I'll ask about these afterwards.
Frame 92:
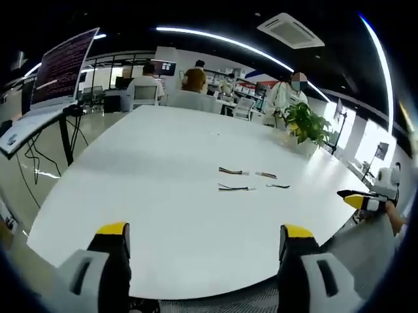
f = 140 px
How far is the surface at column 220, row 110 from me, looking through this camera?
About 305.6 cm.
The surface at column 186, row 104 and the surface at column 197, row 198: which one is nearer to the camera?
The surface at column 197, row 198.
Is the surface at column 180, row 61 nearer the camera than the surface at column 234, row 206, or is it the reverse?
The surface at column 234, row 206.
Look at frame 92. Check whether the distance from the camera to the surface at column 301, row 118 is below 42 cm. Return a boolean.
False
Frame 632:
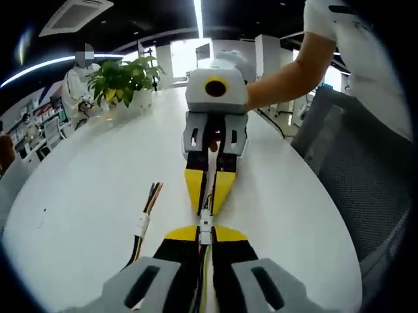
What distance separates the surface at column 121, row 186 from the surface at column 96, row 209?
About 6.4 cm.
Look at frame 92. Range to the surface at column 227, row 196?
About 29.1 cm.
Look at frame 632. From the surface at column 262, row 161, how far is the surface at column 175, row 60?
About 574.5 cm.
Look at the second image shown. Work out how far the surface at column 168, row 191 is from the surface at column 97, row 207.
About 13.2 cm.
